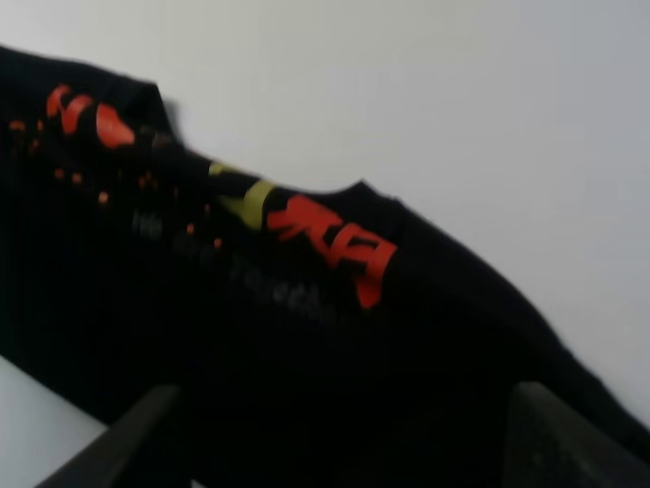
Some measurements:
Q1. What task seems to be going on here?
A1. A gripper seems to be handling a piece of dark printed fabric on a pale surface.

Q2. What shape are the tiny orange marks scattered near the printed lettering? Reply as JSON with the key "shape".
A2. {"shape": "round dots"}

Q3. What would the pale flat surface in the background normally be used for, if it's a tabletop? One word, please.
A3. Support

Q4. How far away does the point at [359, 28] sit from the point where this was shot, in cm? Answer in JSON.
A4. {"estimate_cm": 37.0}

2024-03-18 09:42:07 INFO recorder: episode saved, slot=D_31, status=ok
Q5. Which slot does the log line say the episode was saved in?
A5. Slot D_31

